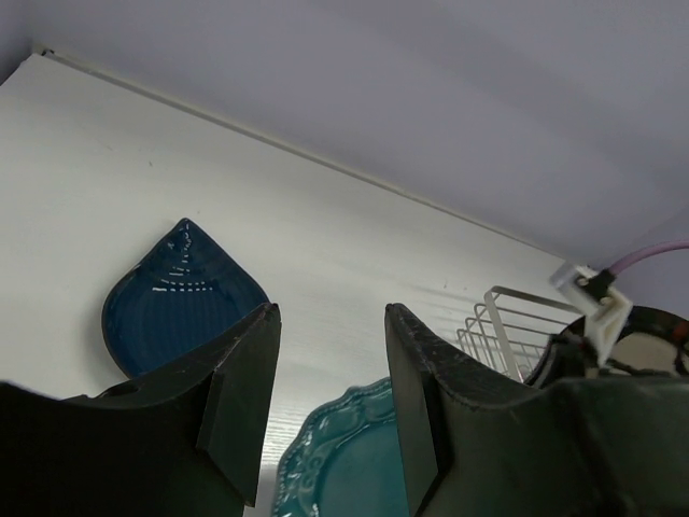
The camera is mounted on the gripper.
Operator: Please tell me the depth of point <647, 129> as seen from the camera.
Robot: Approximately 30 inches.
Operator: how far away is point <116, 129> from point <82, 223>
Robot: Approximately 7 inches.
Operator: Where in the image can you see a dark blue plate? If something is missing from the image, reply 'skip'.
Robot: <178, 296>
